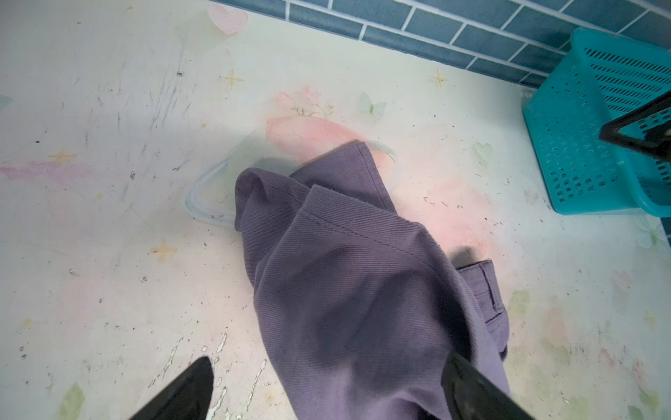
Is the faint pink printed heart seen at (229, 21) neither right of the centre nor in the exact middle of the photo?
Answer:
Yes
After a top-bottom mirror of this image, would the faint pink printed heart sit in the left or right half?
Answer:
Left
